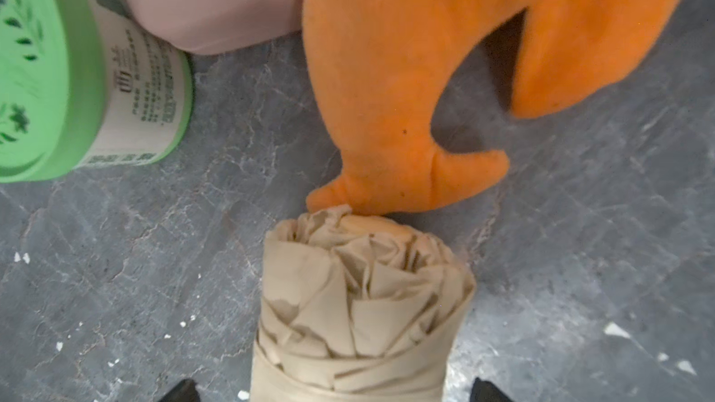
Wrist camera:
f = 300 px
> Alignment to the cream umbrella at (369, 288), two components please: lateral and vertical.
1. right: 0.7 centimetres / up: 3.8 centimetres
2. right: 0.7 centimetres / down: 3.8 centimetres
1
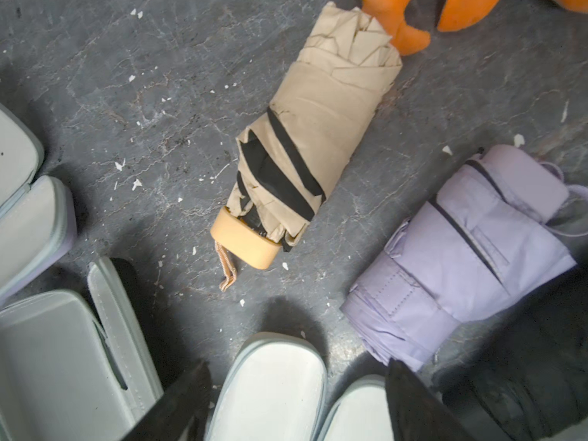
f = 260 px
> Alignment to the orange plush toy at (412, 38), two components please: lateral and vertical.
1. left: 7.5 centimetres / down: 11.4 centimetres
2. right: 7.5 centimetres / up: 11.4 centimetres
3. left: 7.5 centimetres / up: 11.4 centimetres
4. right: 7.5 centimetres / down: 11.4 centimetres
2
